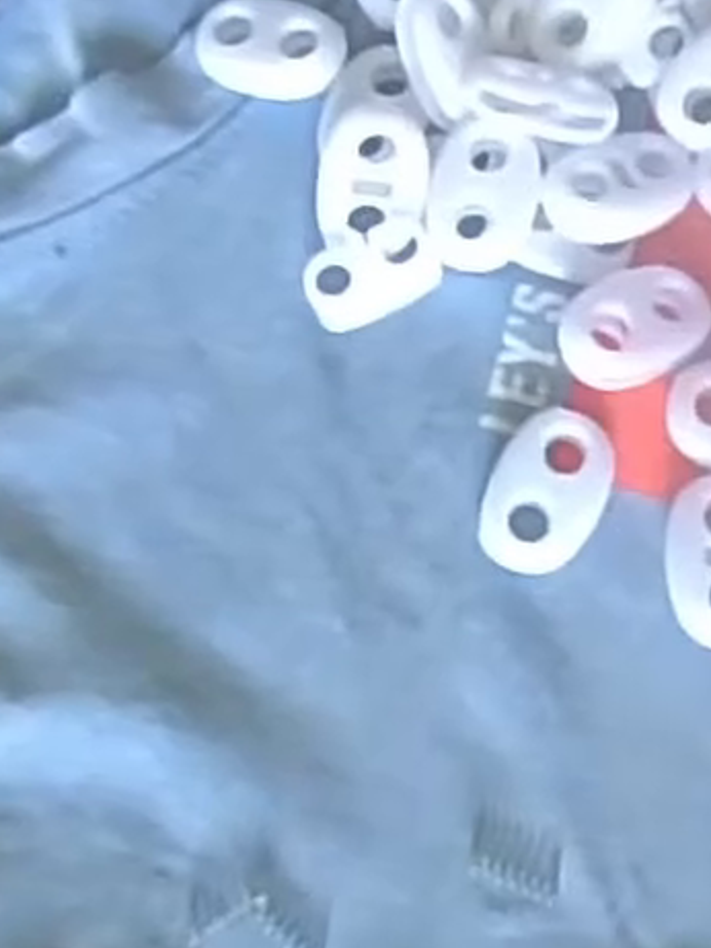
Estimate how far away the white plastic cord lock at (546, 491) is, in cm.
20.6
